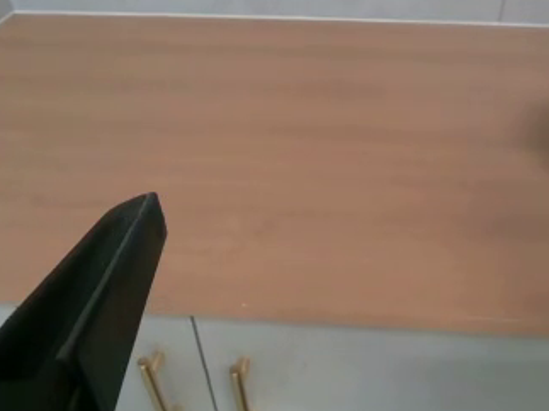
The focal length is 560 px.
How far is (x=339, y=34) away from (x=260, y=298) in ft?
1.777

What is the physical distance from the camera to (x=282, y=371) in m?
0.501

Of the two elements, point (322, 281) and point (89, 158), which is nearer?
point (322, 281)

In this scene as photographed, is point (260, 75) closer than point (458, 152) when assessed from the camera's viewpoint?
No

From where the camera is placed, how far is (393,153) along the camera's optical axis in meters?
0.581

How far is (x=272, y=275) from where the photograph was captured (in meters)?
0.452

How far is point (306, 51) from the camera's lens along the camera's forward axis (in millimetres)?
799

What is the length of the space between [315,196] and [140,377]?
0.242 m

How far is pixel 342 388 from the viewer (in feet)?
1.670

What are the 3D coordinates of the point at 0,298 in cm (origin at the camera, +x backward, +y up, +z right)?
(-46.0, -7.5, -21.8)

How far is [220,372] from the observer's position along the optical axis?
1.691 feet

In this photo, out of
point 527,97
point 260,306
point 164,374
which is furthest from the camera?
point 527,97

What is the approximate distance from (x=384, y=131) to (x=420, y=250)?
7.73 inches

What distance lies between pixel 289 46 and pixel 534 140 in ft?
1.249

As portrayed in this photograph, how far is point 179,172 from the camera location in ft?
1.896

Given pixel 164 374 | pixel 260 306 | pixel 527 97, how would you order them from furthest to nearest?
pixel 527 97, pixel 164 374, pixel 260 306

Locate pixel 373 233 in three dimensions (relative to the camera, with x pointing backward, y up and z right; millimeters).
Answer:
(-485, -25, 90)

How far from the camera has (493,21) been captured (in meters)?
0.862

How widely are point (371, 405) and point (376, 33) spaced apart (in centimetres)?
56.2

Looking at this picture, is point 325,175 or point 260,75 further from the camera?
point 260,75

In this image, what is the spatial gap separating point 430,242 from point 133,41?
58.4 centimetres

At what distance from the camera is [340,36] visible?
2.757 ft

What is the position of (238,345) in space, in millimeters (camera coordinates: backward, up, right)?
(-477, -121, -29)
